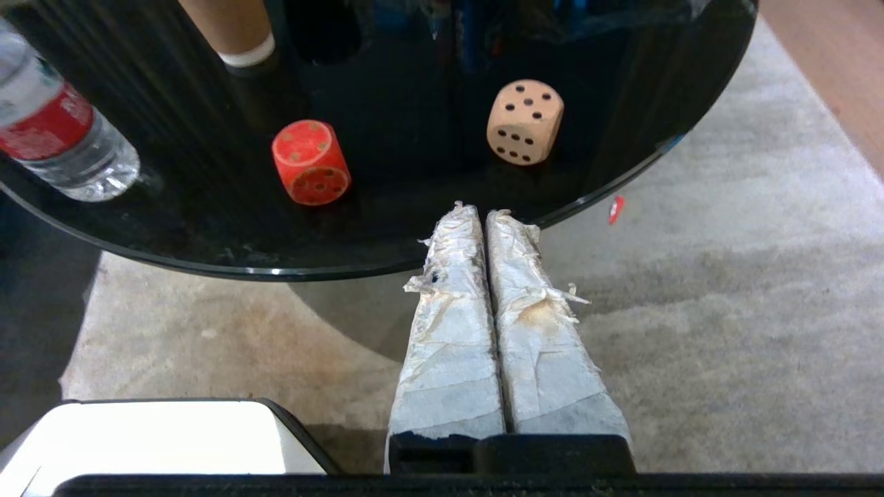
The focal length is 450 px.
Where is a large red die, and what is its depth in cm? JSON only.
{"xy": [308, 156], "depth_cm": 32.9}
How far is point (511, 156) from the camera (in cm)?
37.0
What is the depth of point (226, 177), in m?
0.388
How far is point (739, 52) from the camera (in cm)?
42.8
